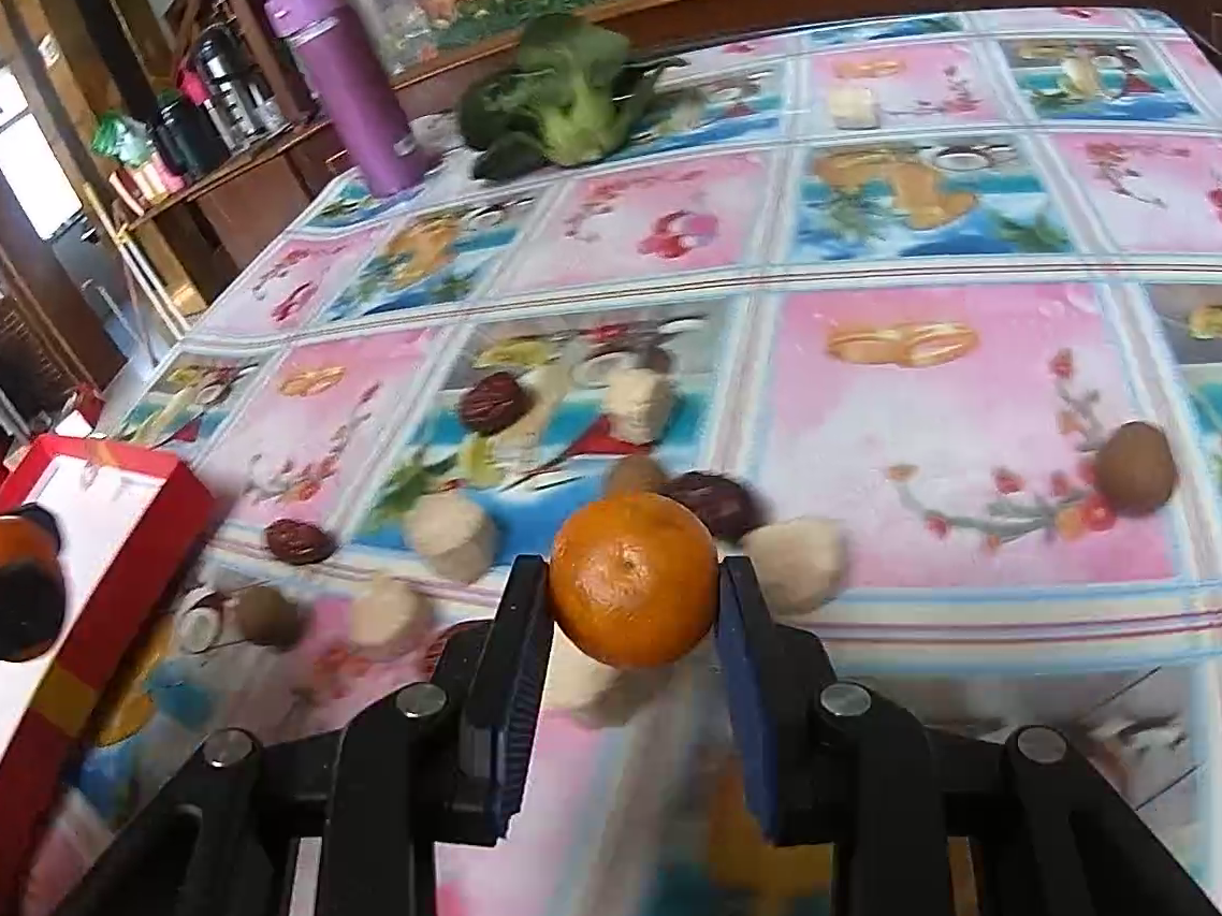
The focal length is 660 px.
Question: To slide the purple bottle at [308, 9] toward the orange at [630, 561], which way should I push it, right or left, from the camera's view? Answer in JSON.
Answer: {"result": "right"}

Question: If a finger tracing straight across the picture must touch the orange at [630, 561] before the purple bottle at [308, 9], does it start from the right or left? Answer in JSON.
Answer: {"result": "right"}

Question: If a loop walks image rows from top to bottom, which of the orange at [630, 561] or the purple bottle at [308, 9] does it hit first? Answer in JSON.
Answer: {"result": "the purple bottle"}

